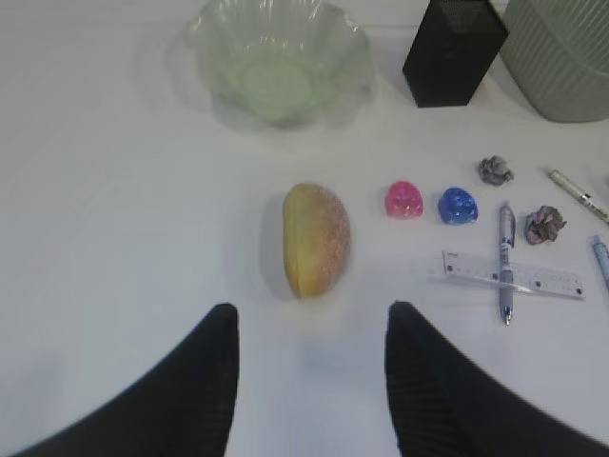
Current distance from fingertips to the bread at (316, 239)?
roughly 11.0 inches
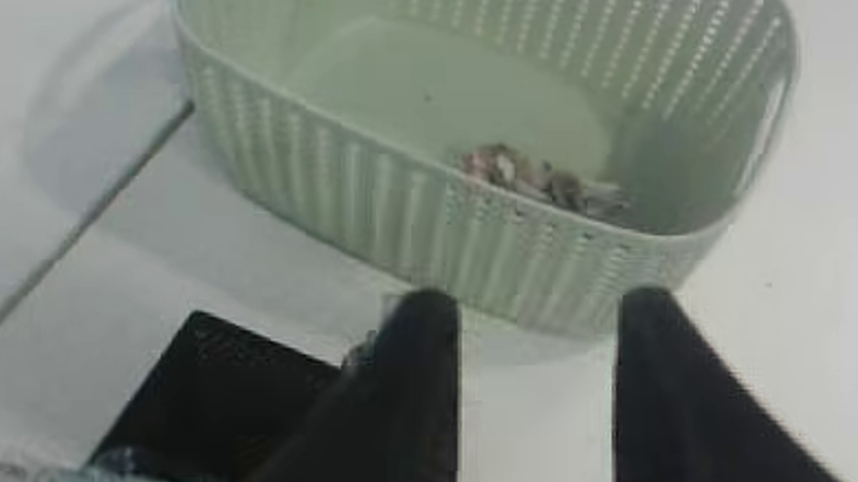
Current distance from fingertips to the basket at (476, 86)?
roughly 14.4 inches
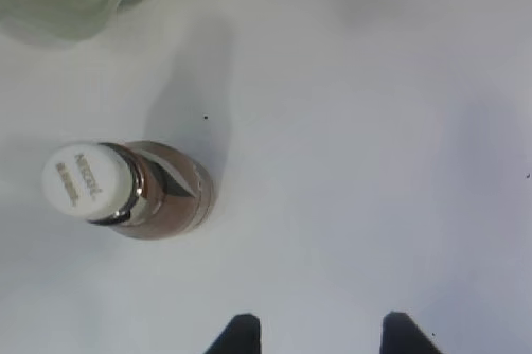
Current distance from fingertips to the coffee bottle at (147, 187)?
roughly 5.9 inches
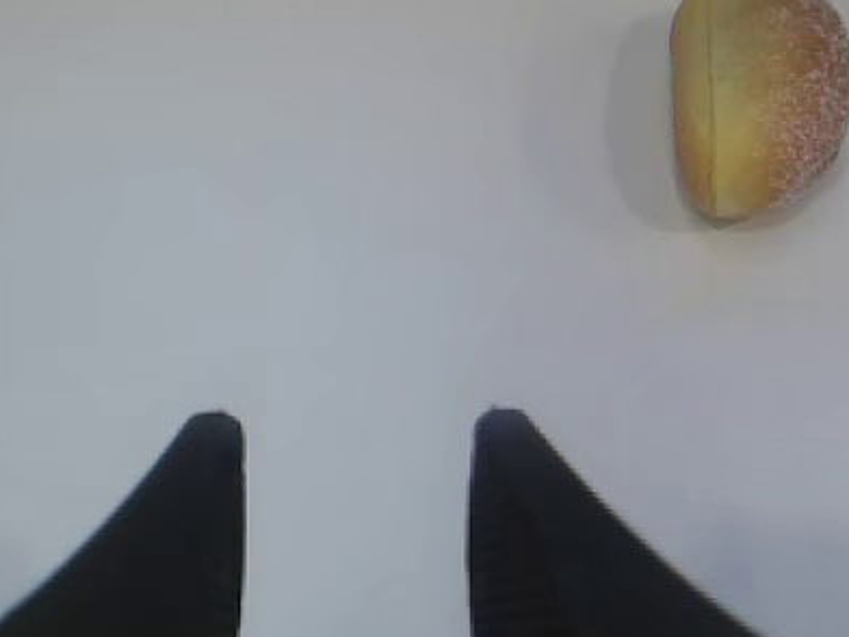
Current distance from fingertips to the bread at (759, 92)?
roughly 11.7 inches
